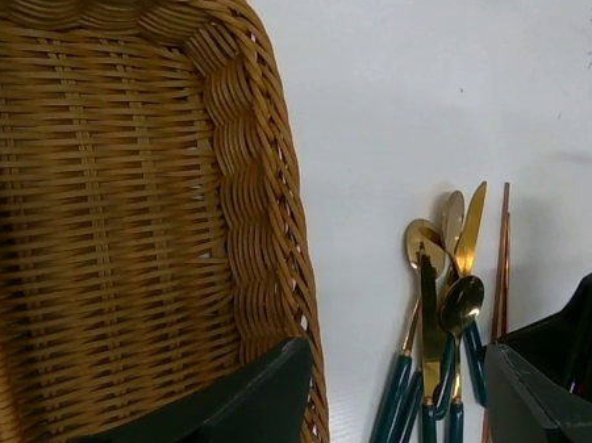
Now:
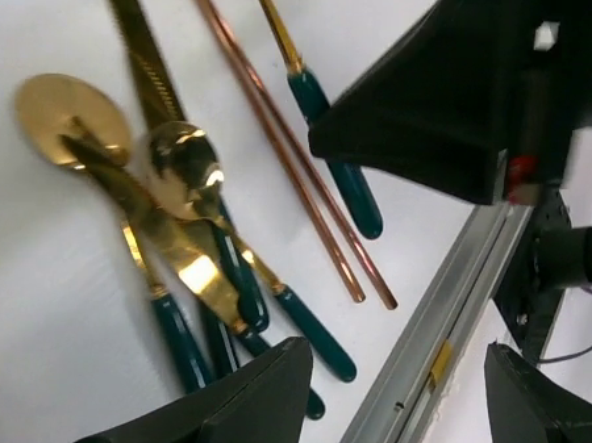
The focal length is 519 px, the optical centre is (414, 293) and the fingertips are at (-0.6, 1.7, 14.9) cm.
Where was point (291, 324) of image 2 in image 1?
[448, 431]
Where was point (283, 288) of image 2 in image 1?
[459, 403]
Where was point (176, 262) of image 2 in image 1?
[425, 343]
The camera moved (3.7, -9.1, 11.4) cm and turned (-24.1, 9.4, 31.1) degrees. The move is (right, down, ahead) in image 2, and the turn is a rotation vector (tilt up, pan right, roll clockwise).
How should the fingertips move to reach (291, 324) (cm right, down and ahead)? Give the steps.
In image 1: (448, 431)
Lens distortion: small
With the camera's turn undone = (448, 431) rotated by (24.1, -9.4, -31.1) degrees = (373, 205)
Shift in y = 205 - 324 = -119 px
Pixels from centre = 205 - 293 = -88 px
Depth = (focal length * move down - pixels from centre * move ahead) / shift = (519 * (-9.1) - (-88) * 11.4) / (-119) = (-4722.9 - (-1003.2)) / (-119) = -3719.7 / (-119) = 31.3 cm
Right of the camera = (x - centre x) * depth / focal length = (291 - 414) * 31.3 / 519 = -7.4 cm
Down from the camera = (y - centre y) * depth / focal length = (324 - 293) * 31.3 / 519 = 1.9 cm
From the fingertips = (right, down, depth) - fingertips = (-7.4, 1.9, 31.3) - (-0.6, 1.7, 14.9) = (-6.8, 0.2, 16.4) cm
Between the fingers? no
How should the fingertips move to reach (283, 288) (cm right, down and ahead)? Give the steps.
In image 1: (459, 403)
Lens distortion: small
With the camera's turn undone = (459, 403) rotated by (24.1, -9.4, -31.1) degrees = (368, 175)
Shift in y = 175 - 288 = -113 px
Pixels from centre = 175 - 293 = -118 px
Depth = (focal length * move down - pixels from centre * move ahead) / shift = (519 * (-9.1) - (-118) * 11.4) / (-113) = (-4722.9 - (-1345.2)) / (-113) = -3377.7 / (-113) = 29.9 cm
Right of the camera = (x - centre x) * depth / focal length = (283 - 414) * 29.9 / 519 = -7.5 cm
Down from the camera = (y - centre y) * depth / focal length = (288 - 293) * 29.9 / 519 = -0.3 cm
From the fingertips = (right, down, depth) - fingertips = (-7.5, -0.3, 29.9) - (-0.6, 1.7, 14.9) = (-6.9, -2.0, 15.0) cm
Between the fingers? no
